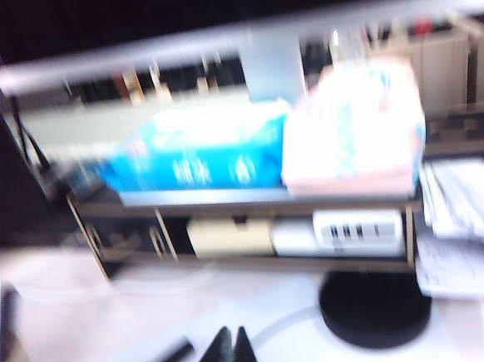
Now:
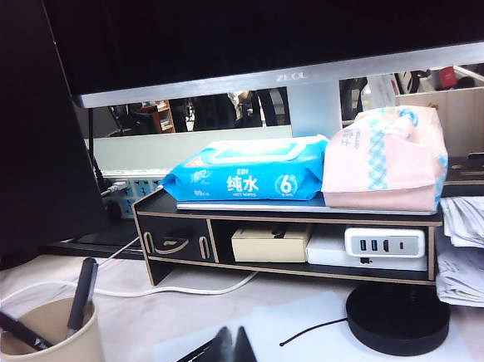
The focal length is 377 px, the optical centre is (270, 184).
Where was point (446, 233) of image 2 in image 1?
[425, 219]
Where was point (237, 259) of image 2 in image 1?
[197, 252]
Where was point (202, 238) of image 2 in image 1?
[154, 232]
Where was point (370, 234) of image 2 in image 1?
[341, 219]
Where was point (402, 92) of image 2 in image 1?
[372, 40]
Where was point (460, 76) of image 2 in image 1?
[436, 18]
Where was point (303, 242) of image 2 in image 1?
[269, 230]
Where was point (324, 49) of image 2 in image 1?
[274, 0]
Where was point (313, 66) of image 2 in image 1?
[263, 21]
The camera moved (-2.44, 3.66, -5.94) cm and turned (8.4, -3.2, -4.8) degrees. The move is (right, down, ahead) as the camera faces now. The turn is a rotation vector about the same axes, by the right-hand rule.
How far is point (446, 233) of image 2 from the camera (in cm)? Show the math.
Same point in image 1: (425, 219)
Lens distortion: small
With the camera's turn undone = (425, 219) rotated by (-8.4, 3.2, 4.8) degrees = (449, 292)
Disparity in y = 292 - 233 = 59 px
Pixels from centre = 292 - 184 = 108 px
Depth = (focal length * move down - pixels from centre * move ahead) / disparity = (377 * 3.66 - 108 * (-5.94)) / 59 = (1379.82 - (-641.52)) / 59 = 2021.34 / 59 = 34.3 cm
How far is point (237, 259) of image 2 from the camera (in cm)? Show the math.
Same point in image 1: (197, 252)
Lens distortion: small
With the camera's turn undone = (197, 252) rotated by (-8.4, 3.2, 4.8) degrees = (208, 304)
Disparity in y = 304 - 259 = 45 px
Pixels from centre = 304 - 184 = 120 px
Depth = (focal length * move down - pixels from centre * move ahead) / disparity = (377 * 3.66 - 120 * (-5.94)) / 45 = (1379.82 - (-712.8)) / 45 = 2092.62 / 45 = 46.5 cm
